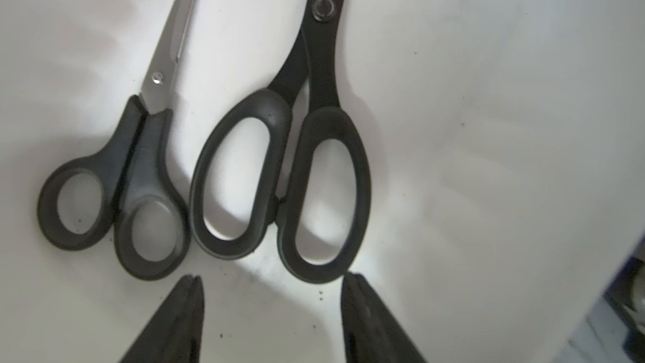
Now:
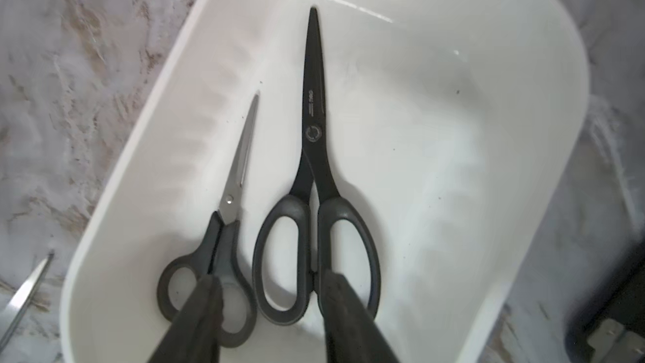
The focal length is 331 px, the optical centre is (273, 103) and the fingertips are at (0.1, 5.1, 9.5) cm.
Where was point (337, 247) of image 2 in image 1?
[319, 172]
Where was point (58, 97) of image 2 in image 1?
out of view
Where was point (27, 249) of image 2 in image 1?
out of view
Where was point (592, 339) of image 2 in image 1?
[639, 252]
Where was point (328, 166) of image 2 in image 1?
[332, 61]
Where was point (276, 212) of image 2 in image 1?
[241, 110]
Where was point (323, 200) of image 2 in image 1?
[315, 107]
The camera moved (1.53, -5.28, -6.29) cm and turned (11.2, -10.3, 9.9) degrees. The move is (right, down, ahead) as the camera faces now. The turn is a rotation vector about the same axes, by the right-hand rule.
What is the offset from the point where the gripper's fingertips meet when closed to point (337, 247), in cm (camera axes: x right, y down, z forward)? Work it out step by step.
Match in image 1: (319, 172)
Lens distortion: small, but non-square pixels can throw off triangulation
Depth by eye ≈ 19.5 cm
Right of the camera ≈ 3.8 cm
Down from the camera ≈ 7.9 cm
Offset = (right, down, depth) - fingertips = (3.8, 7.9, 19.5) - (0.1, 5.1, 9.5) = (3.7, 2.8, 10.0) cm
If I closed now, would that point be between the fingertips? no
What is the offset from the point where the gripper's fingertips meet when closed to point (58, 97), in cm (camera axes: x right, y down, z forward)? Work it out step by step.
Match in image 1: out of view, so can't triangulate
Depth by eye ≈ 25.8 cm
Right of the camera = (x - centre x) × depth / focal length = (58 - 273) × 25.8 / 331 = -16.8 cm
Down from the camera = (y - centre y) × depth / focal length = (97 - 103) × 25.8 / 331 = -0.5 cm
Offset = (right, down, depth) - fingertips = (-16.8, -0.5, 25.8) - (0.1, 5.1, 9.5) = (-16.9, -5.6, 16.3) cm
If I closed now, would that point be between the fingertips? no
